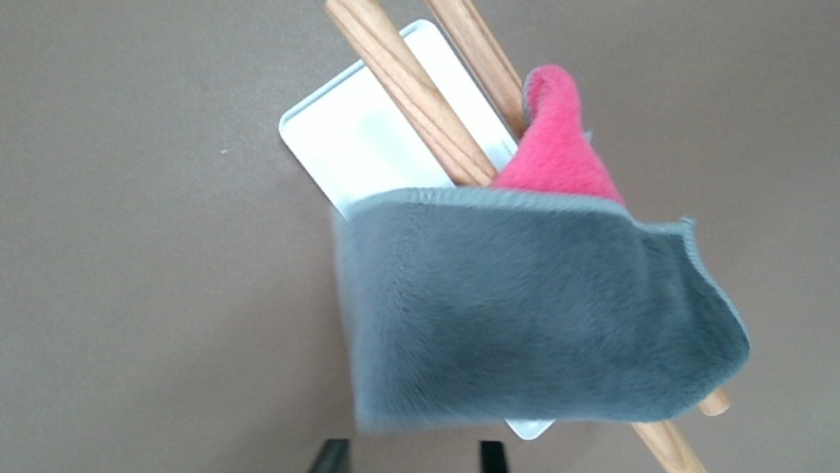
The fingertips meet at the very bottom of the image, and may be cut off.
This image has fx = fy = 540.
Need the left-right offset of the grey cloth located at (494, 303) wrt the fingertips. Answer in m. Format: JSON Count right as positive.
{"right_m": 0.024}

